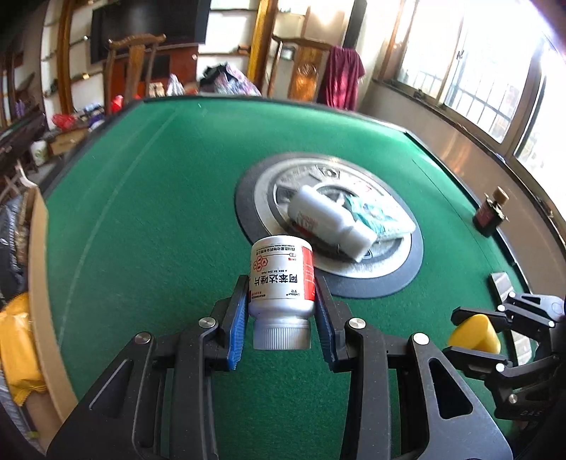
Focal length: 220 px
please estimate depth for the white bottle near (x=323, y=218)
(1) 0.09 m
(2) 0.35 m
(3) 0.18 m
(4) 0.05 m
(3)
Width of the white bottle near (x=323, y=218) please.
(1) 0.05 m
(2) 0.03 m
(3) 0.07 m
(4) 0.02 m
(2)
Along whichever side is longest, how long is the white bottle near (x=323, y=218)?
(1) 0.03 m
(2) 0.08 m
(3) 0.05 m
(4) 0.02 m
(2)
